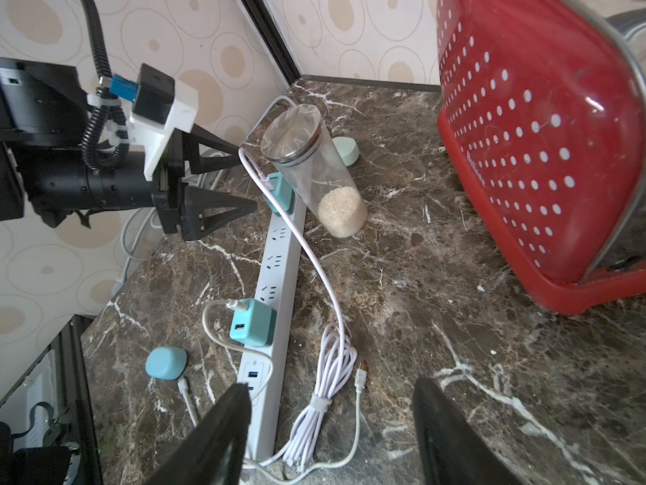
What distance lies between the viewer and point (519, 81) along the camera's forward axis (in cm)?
15.6

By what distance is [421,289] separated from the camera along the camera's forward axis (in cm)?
29.6

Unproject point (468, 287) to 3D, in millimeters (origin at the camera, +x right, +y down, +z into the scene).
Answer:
(150, 43, 275)

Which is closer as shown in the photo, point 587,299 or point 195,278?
point 587,299

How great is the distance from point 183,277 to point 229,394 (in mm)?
471

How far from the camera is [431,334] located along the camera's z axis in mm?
271

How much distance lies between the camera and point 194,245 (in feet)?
1.74

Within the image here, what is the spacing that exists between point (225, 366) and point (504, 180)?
37.6cm

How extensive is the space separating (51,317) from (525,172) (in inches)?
33.00

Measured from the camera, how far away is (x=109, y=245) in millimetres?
607

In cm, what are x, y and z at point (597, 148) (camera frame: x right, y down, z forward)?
(13.1, -4.2, 12.5)

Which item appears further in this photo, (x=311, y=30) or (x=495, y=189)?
(x=311, y=30)

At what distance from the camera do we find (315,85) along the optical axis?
609 mm

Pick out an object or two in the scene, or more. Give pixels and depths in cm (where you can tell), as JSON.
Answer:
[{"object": "white cable", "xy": [324, 277]}, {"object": "loose plug", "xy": [363, 372], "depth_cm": 27.7}, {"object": "strip", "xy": [276, 259], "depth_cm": 37.2}]

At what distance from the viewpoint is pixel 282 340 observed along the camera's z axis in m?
0.33

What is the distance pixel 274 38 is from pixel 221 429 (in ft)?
2.46

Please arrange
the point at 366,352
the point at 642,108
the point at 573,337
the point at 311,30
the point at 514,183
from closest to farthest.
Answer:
the point at 642,108
the point at 514,183
the point at 573,337
the point at 366,352
the point at 311,30

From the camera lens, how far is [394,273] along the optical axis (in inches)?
12.54
